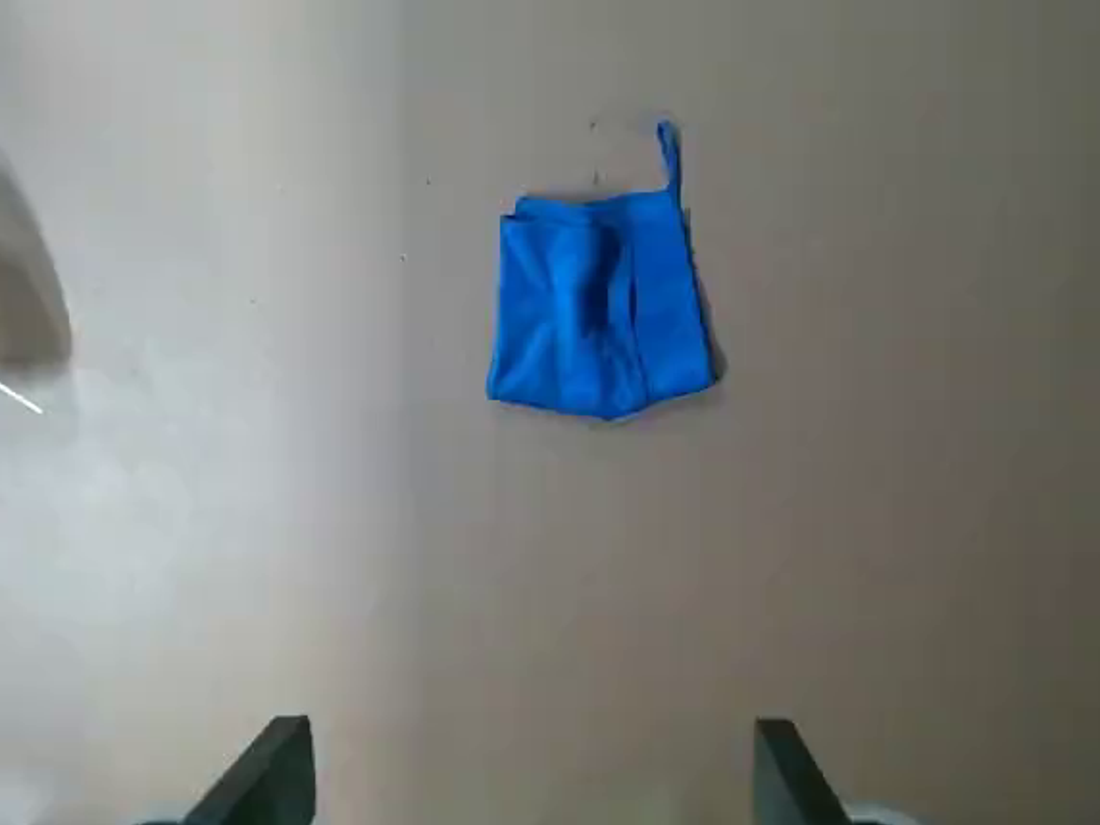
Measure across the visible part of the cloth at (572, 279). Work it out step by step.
Actual size ≈ 13.7 cm
Opposite edges: (501, 290), (691, 262)
Apparent size = √((691 - 501)² + (290 - 262)²) = 192 px
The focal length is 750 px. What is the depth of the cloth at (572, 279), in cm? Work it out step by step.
Distance from the camera = focal length · actual size / apparent size = 750 · 13.7 / 192 = 53.5 cm
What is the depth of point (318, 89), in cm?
50.5
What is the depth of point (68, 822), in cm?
65.3
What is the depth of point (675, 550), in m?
0.589
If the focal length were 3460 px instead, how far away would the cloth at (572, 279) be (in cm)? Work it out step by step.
Distance from the camera = focal length · actual size / apparent size = 3460 · 13.7 / 192 = 246.9 cm
